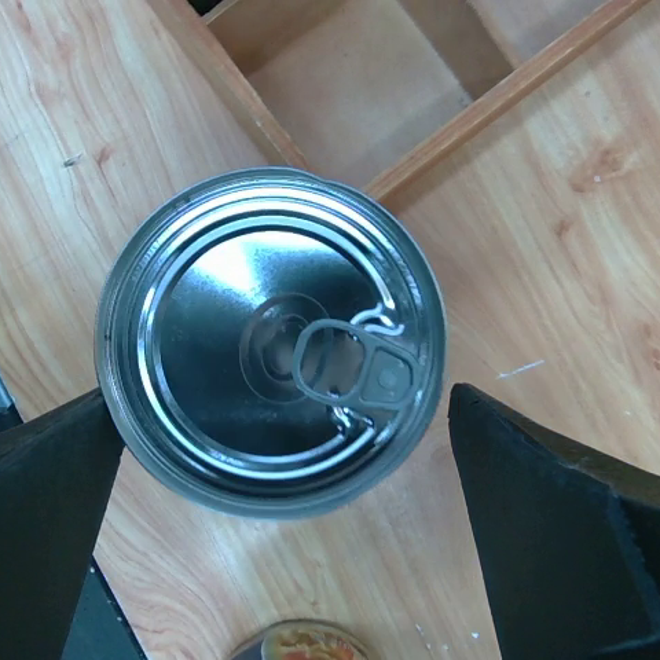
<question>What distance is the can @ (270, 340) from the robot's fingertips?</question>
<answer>about 2.7 centimeters</answer>
